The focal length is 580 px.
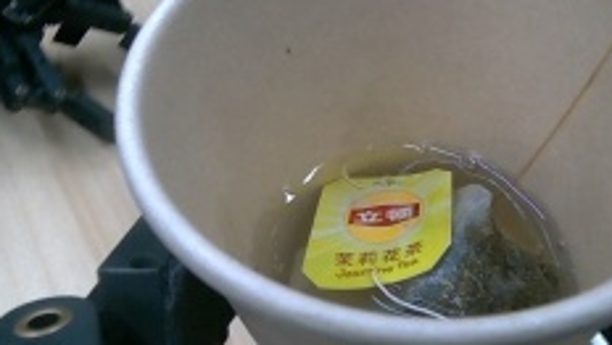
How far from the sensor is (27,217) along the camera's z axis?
0.36 meters

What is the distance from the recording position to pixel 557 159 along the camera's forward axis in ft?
0.35

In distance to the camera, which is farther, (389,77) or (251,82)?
(389,77)

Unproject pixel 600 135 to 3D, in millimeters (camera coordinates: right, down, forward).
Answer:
(48, -6, 90)

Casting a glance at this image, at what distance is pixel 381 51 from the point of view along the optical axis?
11.6cm

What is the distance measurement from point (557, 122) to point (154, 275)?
75mm

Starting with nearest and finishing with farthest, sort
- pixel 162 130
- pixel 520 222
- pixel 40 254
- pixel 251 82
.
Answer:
1. pixel 162 130
2. pixel 251 82
3. pixel 520 222
4. pixel 40 254

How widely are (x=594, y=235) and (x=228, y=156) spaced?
6.2 cm

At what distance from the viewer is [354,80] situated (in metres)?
0.12

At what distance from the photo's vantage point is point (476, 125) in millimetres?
126

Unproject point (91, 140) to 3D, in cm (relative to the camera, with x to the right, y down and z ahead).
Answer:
(-14.5, -2.2, 40.4)

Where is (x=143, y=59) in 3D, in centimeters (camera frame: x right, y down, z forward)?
(-2.0, -1.4, 7.3)

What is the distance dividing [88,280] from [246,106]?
0.856ft

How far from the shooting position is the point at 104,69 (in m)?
0.47

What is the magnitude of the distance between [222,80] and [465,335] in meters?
0.06

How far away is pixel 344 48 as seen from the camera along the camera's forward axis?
0.11 m

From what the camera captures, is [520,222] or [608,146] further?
[520,222]

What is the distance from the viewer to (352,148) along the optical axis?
0.14 metres

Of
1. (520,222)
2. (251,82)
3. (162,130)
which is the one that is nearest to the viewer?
(162,130)

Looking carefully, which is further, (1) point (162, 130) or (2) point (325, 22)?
(2) point (325, 22)

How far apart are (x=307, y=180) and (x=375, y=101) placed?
24mm

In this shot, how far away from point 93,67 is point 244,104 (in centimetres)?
40.9

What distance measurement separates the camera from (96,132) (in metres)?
0.39
